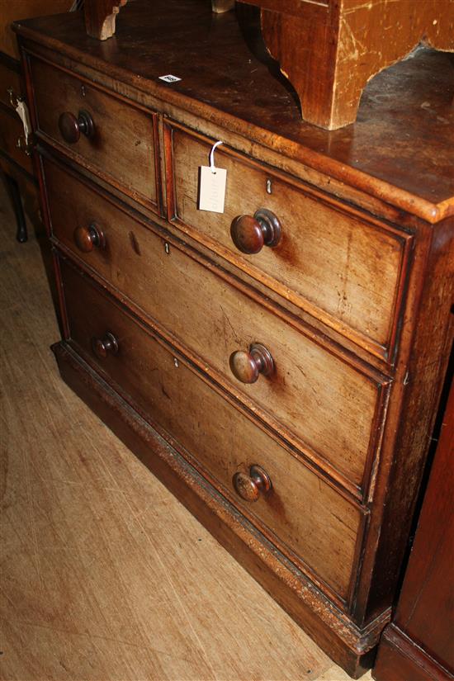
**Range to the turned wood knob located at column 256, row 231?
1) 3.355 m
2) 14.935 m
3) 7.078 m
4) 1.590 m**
4

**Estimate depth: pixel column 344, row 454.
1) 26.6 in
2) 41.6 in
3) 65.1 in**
3

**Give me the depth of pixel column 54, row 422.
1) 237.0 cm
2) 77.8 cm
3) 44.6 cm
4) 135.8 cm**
1

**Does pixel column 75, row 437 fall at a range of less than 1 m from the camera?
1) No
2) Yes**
1

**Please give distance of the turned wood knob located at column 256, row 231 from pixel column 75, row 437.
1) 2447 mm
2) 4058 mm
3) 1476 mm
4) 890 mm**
4

